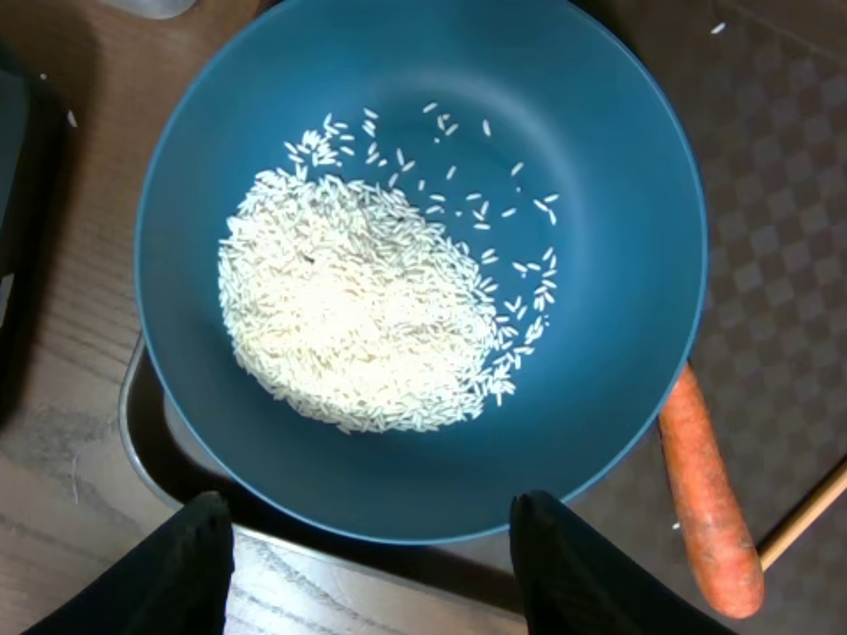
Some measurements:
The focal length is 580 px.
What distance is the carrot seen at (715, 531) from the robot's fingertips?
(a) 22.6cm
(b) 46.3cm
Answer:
a
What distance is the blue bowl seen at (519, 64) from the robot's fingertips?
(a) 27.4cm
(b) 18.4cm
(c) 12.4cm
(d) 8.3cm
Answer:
b
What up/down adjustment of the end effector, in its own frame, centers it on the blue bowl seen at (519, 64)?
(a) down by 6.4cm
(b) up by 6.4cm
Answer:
b
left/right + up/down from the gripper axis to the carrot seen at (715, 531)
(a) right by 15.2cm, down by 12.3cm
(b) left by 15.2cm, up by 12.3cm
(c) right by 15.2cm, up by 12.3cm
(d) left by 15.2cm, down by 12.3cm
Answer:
a
